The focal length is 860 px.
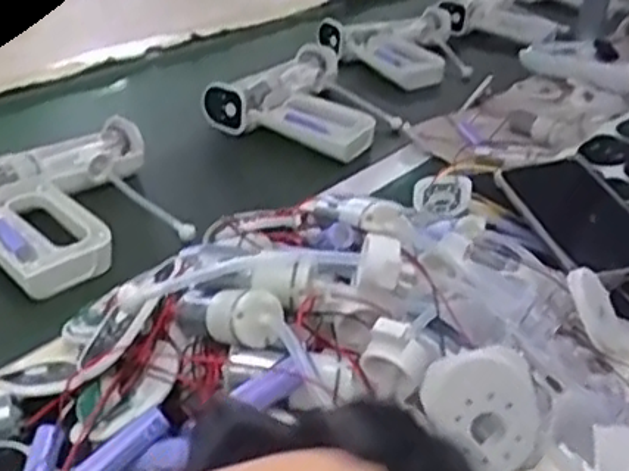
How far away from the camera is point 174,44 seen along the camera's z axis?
114.0 cm

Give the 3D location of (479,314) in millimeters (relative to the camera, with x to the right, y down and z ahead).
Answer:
(81, 39, 424)

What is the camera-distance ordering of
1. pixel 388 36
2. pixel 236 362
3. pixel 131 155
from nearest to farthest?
pixel 236 362 → pixel 131 155 → pixel 388 36

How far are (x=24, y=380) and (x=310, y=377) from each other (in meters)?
0.190

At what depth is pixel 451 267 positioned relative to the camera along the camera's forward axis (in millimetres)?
440

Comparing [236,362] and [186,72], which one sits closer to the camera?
[236,362]

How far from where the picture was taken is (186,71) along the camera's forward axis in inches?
45.70

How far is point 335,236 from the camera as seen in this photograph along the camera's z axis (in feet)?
1.499

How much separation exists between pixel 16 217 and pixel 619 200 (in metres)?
0.483

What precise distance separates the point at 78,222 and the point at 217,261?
29.7 cm

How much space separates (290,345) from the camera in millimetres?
380

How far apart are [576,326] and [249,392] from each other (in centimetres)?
26.1

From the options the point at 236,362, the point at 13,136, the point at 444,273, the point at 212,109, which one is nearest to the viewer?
the point at 236,362

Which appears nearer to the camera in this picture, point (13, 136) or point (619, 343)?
point (619, 343)

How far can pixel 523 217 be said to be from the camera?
70.2cm

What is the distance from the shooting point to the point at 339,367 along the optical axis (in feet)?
1.294

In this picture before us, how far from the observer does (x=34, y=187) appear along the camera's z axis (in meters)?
0.711

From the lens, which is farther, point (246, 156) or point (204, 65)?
point (204, 65)

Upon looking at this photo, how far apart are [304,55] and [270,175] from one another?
0.717 feet

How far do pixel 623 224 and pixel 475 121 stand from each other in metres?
0.312

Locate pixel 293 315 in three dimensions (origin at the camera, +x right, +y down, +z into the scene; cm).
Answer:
(-1.0, 3.9, 41.1)

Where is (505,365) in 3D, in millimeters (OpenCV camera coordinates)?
(85, 58, 384)

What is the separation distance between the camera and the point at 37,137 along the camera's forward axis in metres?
1.092
